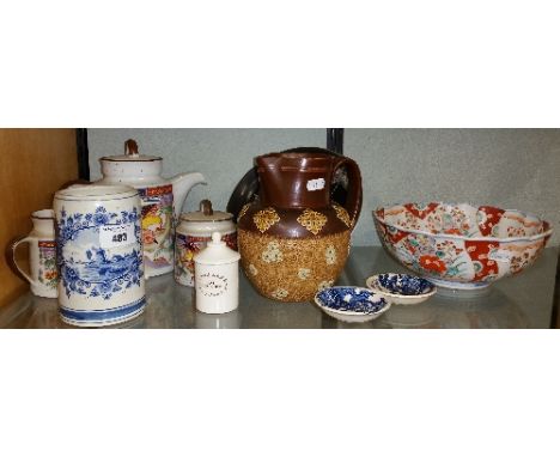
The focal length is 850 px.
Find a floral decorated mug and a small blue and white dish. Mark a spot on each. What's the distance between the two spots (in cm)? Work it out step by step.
Floral decorated mug: at (41, 255), depth ≈ 103.2 cm
Small blue and white dish: at (401, 287), depth ≈ 109.6 cm
Difference across the image ≈ 45.1 cm
Depth difference = 109.6 − 103.2 = 6.4 cm
Total distance = √(difference across the image² + depth difference²) = √(45.1² + 6.4²) = 45.6 cm
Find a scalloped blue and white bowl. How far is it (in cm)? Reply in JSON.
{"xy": [352, 303], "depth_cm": 102.5}
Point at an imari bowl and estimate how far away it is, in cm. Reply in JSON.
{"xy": [461, 241], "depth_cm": 102.8}
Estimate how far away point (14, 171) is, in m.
1.029
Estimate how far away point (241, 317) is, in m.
1.002
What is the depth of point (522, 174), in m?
1.268
